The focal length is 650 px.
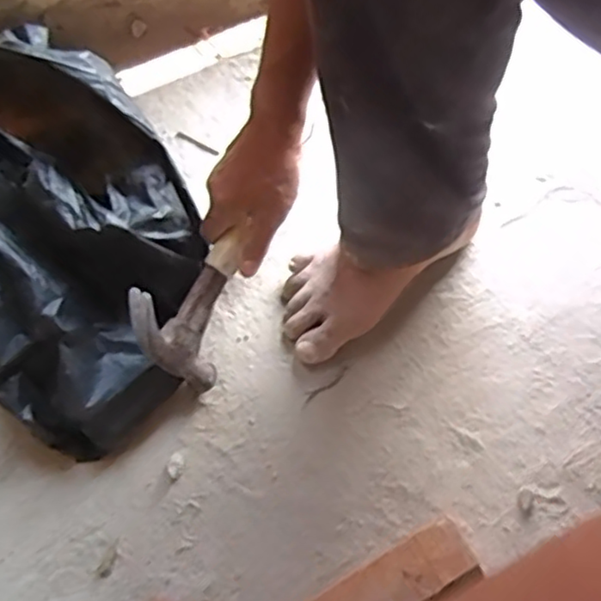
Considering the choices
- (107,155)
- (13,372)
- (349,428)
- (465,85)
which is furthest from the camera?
(107,155)

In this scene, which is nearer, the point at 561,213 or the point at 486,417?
the point at 486,417

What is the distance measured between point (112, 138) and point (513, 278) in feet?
1.353

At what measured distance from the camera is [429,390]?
1.898ft

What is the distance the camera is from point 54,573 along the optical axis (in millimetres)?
524

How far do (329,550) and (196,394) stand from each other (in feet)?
0.553

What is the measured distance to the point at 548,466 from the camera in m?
0.565

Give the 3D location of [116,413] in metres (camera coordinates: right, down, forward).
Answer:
(-0.152, 0.092, 0.552)

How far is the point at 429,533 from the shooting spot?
1.667ft

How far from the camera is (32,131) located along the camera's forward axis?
1.944ft

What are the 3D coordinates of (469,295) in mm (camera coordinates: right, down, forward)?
(163, -6, 619)

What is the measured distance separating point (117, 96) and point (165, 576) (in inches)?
14.79

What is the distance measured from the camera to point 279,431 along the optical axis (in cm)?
56.9

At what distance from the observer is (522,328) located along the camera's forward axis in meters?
0.603

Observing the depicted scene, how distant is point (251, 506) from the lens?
0.548m

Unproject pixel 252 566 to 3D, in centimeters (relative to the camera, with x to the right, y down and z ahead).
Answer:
(-3.7, 20.8, 53.2)

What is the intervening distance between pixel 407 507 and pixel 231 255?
0.256m

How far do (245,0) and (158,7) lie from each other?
4.05 inches

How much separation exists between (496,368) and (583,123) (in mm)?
288

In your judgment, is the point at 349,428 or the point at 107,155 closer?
the point at 349,428

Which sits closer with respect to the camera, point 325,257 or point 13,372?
point 13,372

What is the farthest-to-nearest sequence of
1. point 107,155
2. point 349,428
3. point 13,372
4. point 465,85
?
point 107,155
point 349,428
point 13,372
point 465,85

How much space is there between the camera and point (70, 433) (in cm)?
54.6
